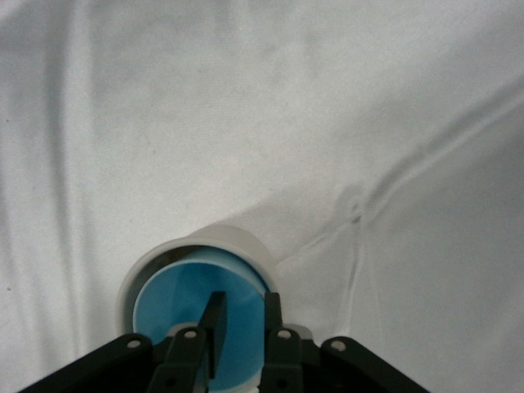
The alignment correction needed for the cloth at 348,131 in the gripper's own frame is 0.076 m to the right and 0.108 m up.
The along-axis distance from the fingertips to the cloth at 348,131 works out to 0.093 m.
